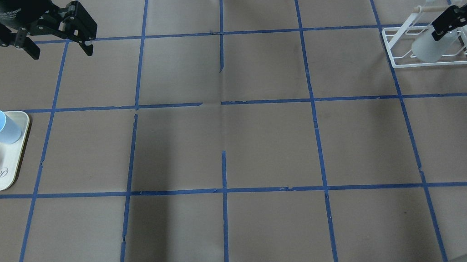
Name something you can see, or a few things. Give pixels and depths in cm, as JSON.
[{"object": "white serving tray", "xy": [6, 159], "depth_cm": 84.4}]
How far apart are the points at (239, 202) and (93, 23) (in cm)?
51.8
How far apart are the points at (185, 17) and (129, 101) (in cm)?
32.9
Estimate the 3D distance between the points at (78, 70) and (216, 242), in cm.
62.9
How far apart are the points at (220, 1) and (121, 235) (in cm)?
74.8
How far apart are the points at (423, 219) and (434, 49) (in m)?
0.41
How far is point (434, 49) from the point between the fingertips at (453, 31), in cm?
7.7
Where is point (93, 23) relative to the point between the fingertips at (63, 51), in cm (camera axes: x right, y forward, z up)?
7.0, -5.1, 3.4
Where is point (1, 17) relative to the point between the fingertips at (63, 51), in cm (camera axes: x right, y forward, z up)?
-1.5, -13.6, 1.9
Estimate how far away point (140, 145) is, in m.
0.85
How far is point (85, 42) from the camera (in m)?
0.51
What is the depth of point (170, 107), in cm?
88.8
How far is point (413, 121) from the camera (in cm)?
83.2
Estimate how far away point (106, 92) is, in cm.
91.6
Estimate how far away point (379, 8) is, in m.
0.99
